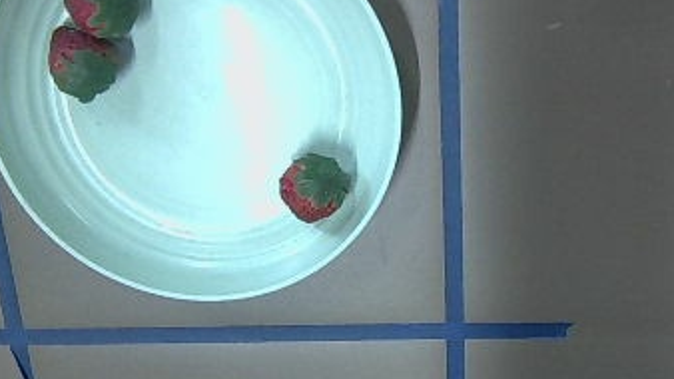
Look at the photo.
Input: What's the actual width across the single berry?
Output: approx. 3.1 cm
